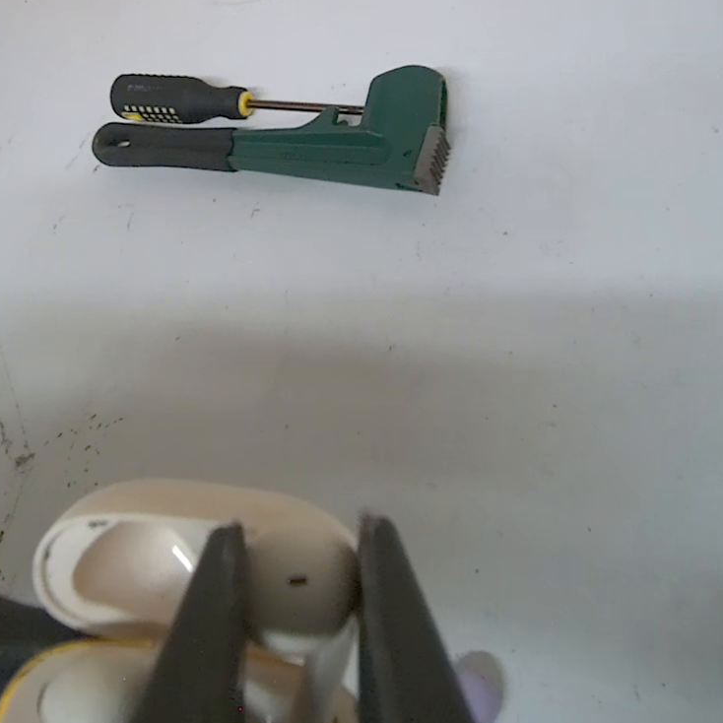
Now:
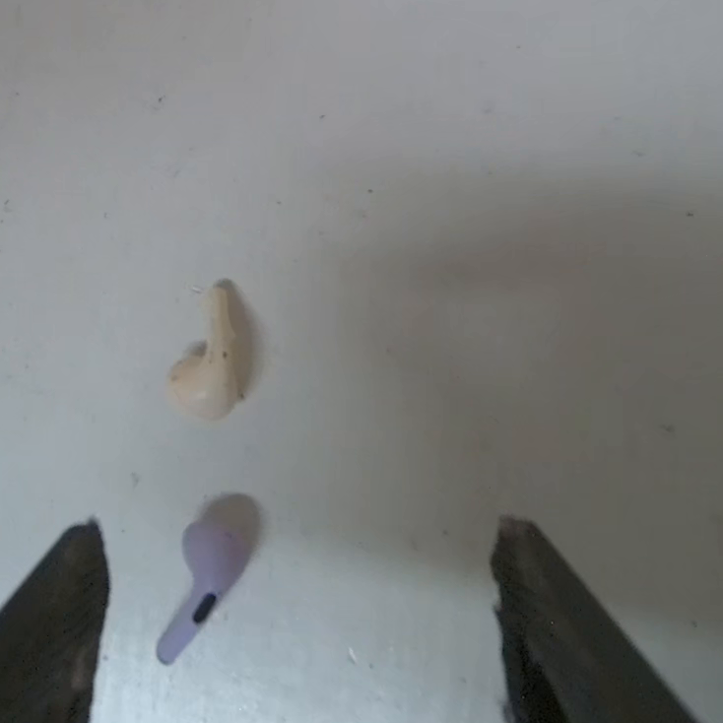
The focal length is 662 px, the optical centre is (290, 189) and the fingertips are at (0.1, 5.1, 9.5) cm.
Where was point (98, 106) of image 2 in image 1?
[347, 355]
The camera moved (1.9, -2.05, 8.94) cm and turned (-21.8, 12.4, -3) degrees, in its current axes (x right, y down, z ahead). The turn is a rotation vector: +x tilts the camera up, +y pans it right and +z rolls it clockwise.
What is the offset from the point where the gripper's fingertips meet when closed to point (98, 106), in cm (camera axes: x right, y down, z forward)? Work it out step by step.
Match in image 1: (347, 355)
Lens distortion: small
With the camera's turn undone = (347, 355) rotated by (21.8, -12.4, 3) degrees = (200, 97)
Disparity in x = 200 − 98 = 102 px
Pixels from centre = 200 − 290 = -90 px
Depth = (focal length × move right − pixels from centre × move ahead) / disparity = (662 × 1.9 − (-90) × 8.94) / 102 = (1257.8 − (-804.6)) / 102 = 2062.4 / 102 = 20.2 cm
Right of the camera = (x − centre x) × depth / focal length = (98 − 290) × 20.2 / 662 = -5.9 cm
Down from the camera = (y − centre y) × depth / focal length = (106 − 189) × 20.2 / 662 = -2.5 cm
From the fingertips = (right, down, depth) − fingertips = (-5.9, -2.5, 20.2) − (0.1, 5.1, 9.5) = (-6.0, -7.6, 10.7) cm
Between the fingers? no
